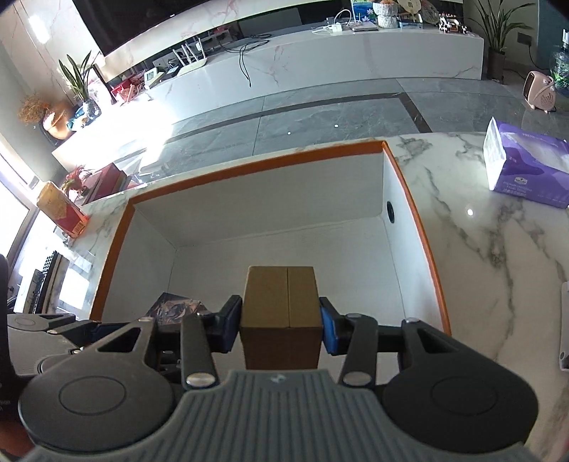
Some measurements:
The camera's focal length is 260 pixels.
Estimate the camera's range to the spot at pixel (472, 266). Looks like 253 mm.
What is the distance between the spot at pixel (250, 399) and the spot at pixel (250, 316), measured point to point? Best guess: 63 mm.
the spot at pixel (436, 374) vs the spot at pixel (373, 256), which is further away Probably the spot at pixel (373, 256).
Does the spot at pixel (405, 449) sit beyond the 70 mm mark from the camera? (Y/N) N
